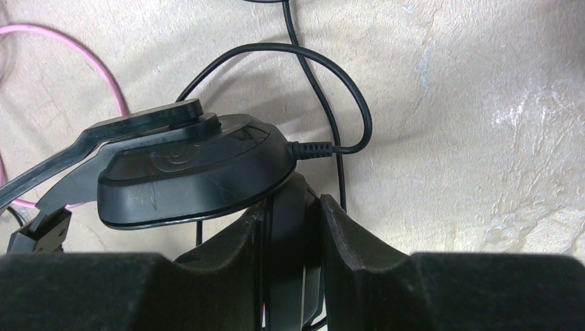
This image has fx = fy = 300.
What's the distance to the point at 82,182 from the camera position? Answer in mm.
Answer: 132 mm
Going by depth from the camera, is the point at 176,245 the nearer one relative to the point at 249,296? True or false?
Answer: false
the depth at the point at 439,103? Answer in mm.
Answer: 155 mm
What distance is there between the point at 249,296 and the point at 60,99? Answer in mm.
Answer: 218 mm
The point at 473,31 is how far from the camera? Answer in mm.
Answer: 140 mm
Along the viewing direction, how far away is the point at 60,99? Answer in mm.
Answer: 206 mm
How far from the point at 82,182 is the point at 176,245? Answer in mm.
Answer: 120 mm
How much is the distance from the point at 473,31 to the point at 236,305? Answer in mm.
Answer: 155 mm
